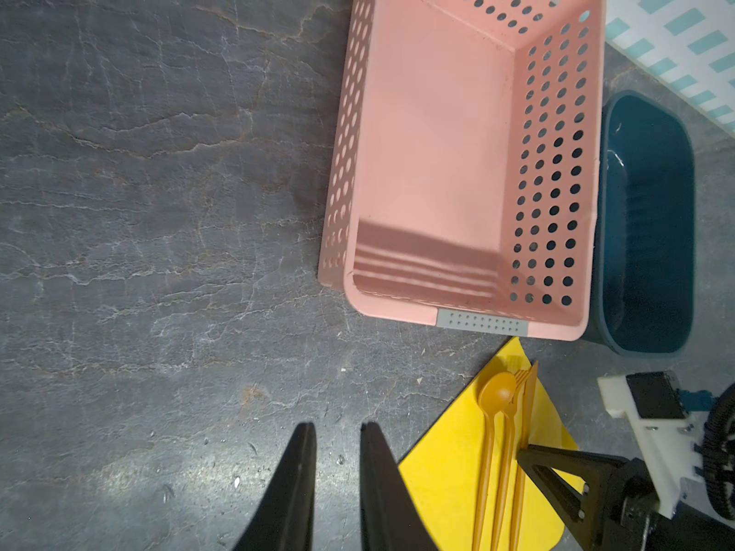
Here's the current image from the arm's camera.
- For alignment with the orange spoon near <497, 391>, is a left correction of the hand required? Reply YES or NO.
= NO
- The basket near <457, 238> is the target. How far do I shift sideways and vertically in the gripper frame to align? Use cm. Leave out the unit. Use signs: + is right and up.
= (12.1, -2.4)
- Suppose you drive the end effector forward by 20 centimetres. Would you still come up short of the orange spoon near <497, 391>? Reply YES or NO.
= NO
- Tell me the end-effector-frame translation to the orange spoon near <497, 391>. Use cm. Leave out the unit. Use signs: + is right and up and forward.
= (16.0, -14.9, 15.4)
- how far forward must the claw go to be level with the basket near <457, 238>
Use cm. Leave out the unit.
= 21.8
